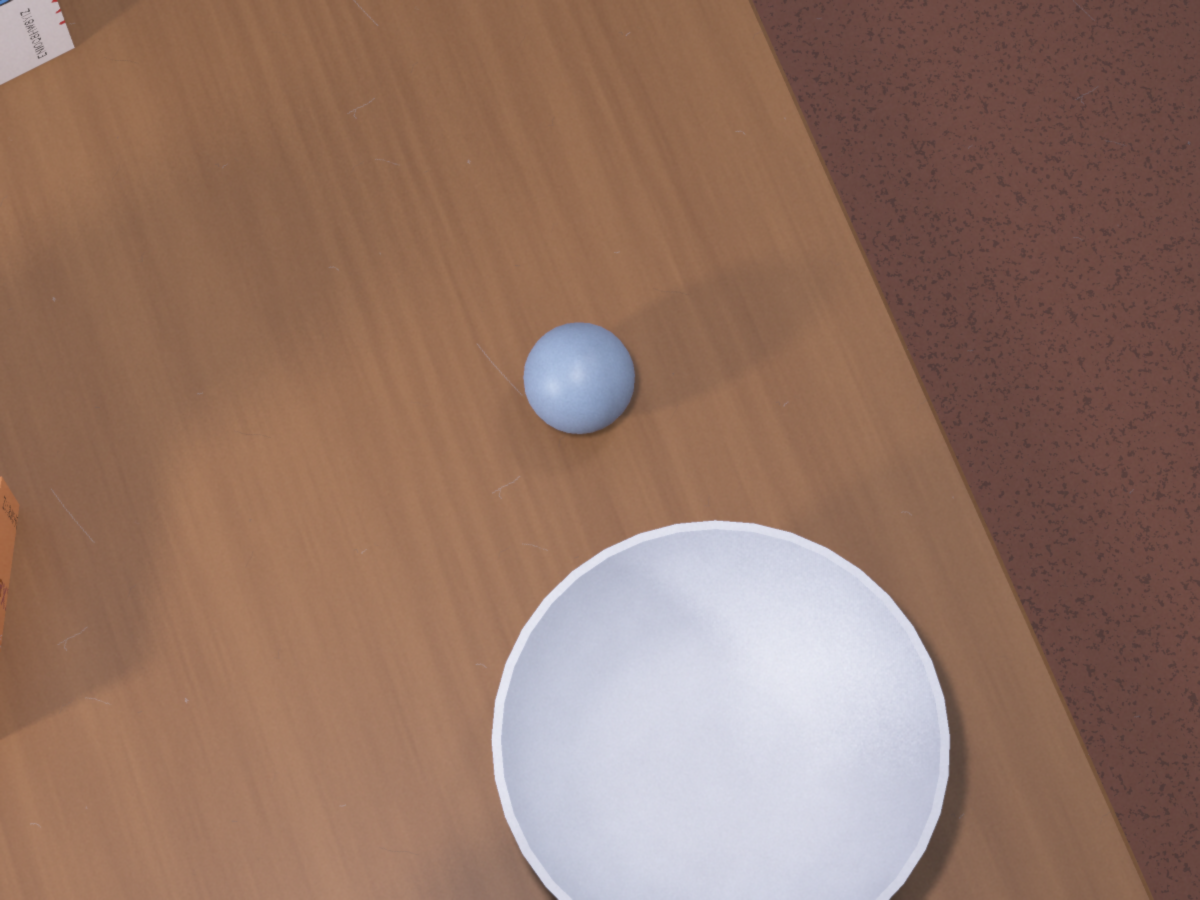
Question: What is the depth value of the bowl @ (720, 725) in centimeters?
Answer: The bowl @ (720, 725) sits about 90 centimeters away.

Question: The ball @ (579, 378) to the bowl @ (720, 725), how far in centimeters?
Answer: About 13 centimeters, straight-line.

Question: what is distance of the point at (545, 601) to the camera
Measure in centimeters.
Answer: I'd estimate 88 centimeters.

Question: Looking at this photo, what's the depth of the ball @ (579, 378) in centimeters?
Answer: It's roughly 91 centimeters from the lens.

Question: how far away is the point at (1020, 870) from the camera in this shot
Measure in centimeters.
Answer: About 89 centimeters from the camera.

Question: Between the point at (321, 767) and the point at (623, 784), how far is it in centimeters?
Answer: It's about 10 centimeters.

